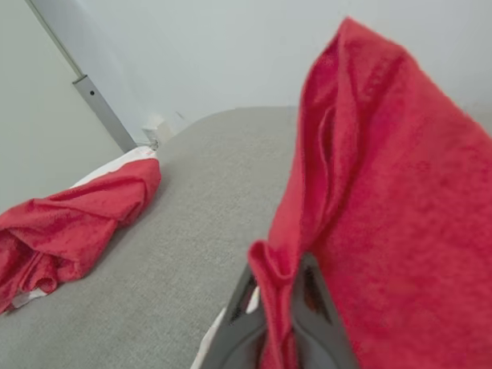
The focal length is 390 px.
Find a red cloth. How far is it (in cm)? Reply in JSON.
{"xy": [46, 240], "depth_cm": 35.6}
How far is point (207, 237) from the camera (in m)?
0.32
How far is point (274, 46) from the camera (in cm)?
74.4
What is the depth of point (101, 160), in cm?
111.8
